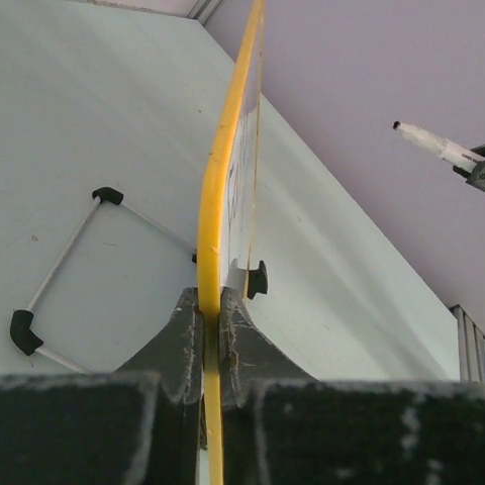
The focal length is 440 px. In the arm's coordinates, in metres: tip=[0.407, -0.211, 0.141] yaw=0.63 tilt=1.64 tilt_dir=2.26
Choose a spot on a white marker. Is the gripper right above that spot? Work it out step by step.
White marker: pixel (464, 159)
Where the gripper would land: (55, 429)
Offset right in the picture: about 0.112 m
Offset up in the picture: about 0.101 m
Picture right, in the arm's axes = (cos(yaw), sin(yaw)) = (cos(0.63), sin(0.63)) = (0.808, 0.589)
Picture up, in the arm's axes = (-sin(yaw), cos(yaw)) = (-0.589, 0.808)
Move = offset right * picture right + offset up * picture up = 0.112 * (0.808, 0.589) + 0.101 * (-0.589, 0.808) = (0.031, 0.148) m
New position = tip + move = (0.407, -0.211) + (0.031, 0.148) = (0.438, -0.063) m
Length of the move = sqrt(0.031^2 + 0.148^2) = 0.151 m
Lined up (within 0.02 m)? 0.151 >= 0.02, so no
